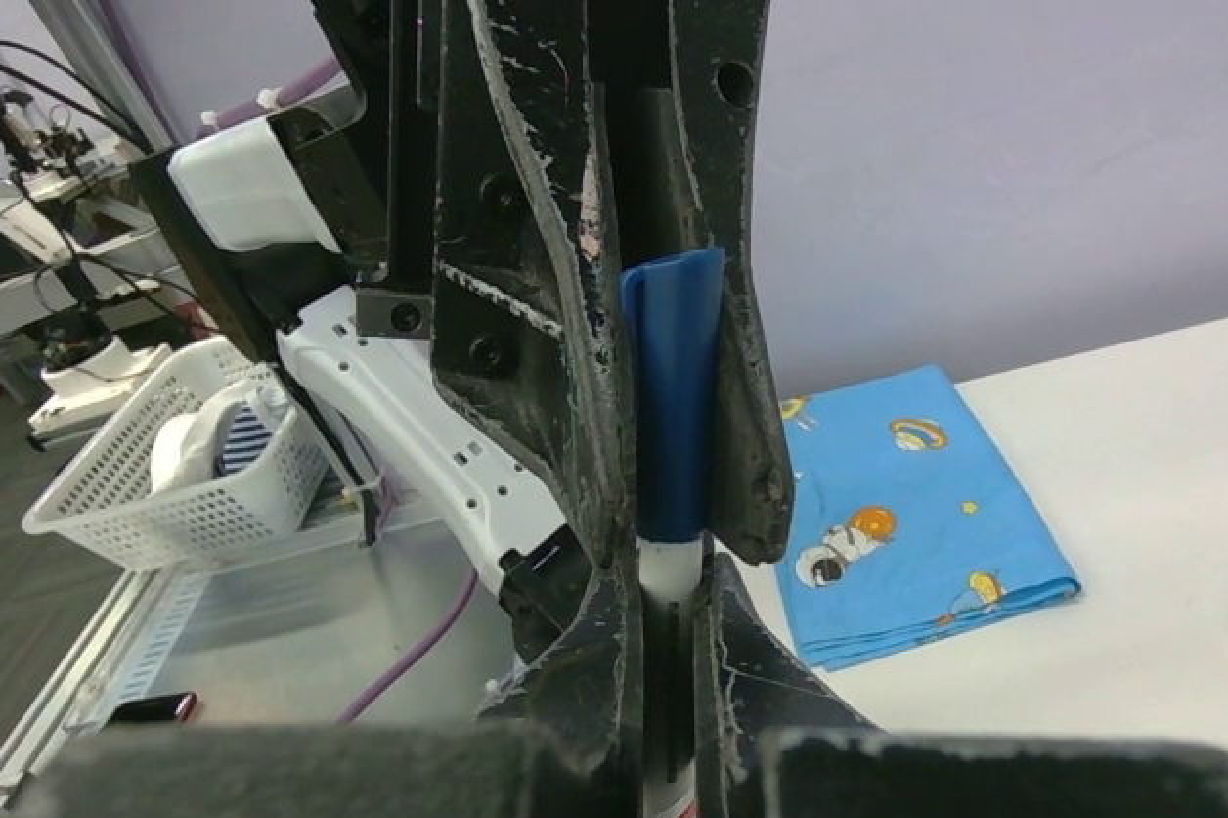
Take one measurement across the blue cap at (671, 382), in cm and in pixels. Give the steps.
Real size ~ 3.9 cm
Opposite edges: (671, 255), (671, 543)
Size in the image = 543 - 255 = 288 px
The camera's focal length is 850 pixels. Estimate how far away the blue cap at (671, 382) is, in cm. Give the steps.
Depth = focal length * real size / size in the image = 850 * 3.9 / 288 = 11.5 cm
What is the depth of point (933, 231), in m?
0.71
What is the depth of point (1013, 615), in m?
0.53
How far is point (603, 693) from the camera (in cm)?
8.5
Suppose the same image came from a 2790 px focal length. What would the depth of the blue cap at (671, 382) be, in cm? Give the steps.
Depth = focal length * real size / size in the image = 2790 * 3.9 / 288 = 37.8 cm
